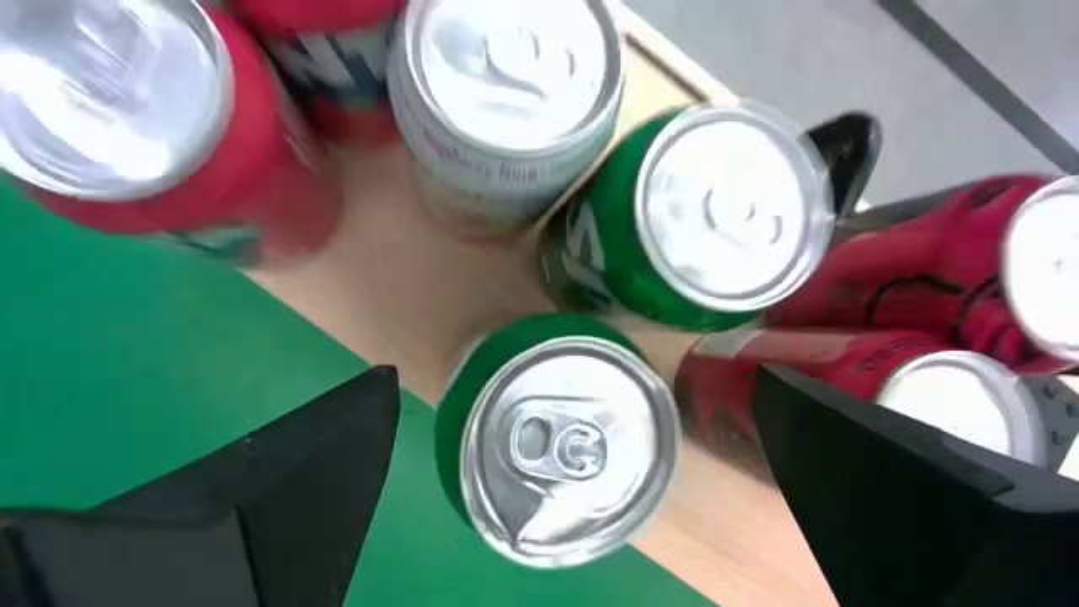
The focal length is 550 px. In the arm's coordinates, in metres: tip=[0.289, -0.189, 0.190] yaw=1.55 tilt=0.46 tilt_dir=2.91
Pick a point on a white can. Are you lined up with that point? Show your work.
White can: at (503, 91)
Where the gripper would land: (570, 384)
Offset right in the image: about -0.017 m
Offset up in the image: about 0.070 m
Image right, in the arm's axes = (cos(yaw), sin(yaw)) = (cos(1.55), sin(1.55)) = (0.021, 1.000)
Image up, in the arm's axes = (-sin(yaw), cos(yaw)) = (-1.000, 0.021)
Move = offset right * image right + offset up * image up = -0.017 * (0.021, 1.000) + 0.070 * (-1.000, 0.021) = (-0.070, -0.016) m
New position = tip + move = (0.289, -0.189) + (-0.070, -0.016) = (0.219, -0.205) m
Distance to move = sqrt((-0.070)^2 + (-0.016)^2) = 0.072 m
Lined up (within 0.02 m)? 0.072 >= 0.02, so no
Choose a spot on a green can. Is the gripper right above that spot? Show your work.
Green can: at (565, 442)
Where the gripper would land: (570, 384)
Offset right in the image: about -0.002 m
Offset up in the image: about -0.014 m
Image right, in the arm's axes = (cos(yaw), sin(yaw)) = (cos(1.55), sin(1.55)) = (0.021, 1.000)
Image up, in the arm's axes = (-sin(yaw), cos(yaw)) = (-1.000, 0.021)
Move = offset right * image right + offset up * image up = -0.002 * (0.021, 1.000) + (-0.014) * (-1.000, 0.021) = (0.014, -0.002) m
New position = tip + move = (0.289, -0.189) + (0.014, -0.002) = (0.303, -0.191) m
Distance to move = sqrt(0.014^2 + (-0.002)^2) = 0.014 m
Lined up (within 0.02 m)? 0.014 < 0.02, so yes
